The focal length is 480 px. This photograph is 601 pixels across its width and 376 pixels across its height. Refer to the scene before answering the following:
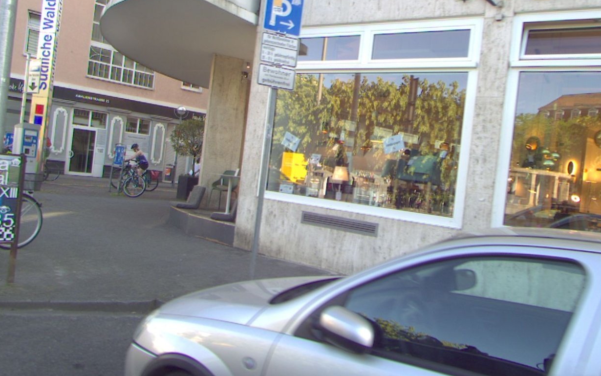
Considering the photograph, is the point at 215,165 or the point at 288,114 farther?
the point at 215,165

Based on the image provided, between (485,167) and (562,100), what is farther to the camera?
(562,100)

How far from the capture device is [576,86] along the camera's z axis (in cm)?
996

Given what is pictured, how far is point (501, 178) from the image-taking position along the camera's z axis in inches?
226

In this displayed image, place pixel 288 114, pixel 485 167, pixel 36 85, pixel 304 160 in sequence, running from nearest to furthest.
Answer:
1. pixel 485 167
2. pixel 288 114
3. pixel 304 160
4. pixel 36 85

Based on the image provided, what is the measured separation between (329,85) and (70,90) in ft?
56.4

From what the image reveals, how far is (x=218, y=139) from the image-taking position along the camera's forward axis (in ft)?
34.1

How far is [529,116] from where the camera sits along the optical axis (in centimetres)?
1058

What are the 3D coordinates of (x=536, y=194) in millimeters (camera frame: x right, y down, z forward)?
(5087, 130, 10104)

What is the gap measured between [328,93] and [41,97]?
866cm

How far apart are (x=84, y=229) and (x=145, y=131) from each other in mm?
18487

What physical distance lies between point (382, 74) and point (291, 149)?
5.98 feet

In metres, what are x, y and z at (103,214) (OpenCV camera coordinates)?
(-4.20, 0.54, 10.59)

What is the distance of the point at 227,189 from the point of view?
10.5 meters

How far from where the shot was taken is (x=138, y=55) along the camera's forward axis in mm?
11673

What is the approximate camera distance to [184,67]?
12.4 m

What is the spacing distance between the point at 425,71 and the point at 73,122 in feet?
67.8

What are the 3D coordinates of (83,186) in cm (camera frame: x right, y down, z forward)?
(-791, -7, 1810)

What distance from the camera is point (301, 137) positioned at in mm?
8607

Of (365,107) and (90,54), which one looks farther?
(90,54)

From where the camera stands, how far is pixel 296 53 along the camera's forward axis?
16.9ft

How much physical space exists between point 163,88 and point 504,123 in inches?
852

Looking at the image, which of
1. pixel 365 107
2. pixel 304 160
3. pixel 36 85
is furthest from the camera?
pixel 365 107
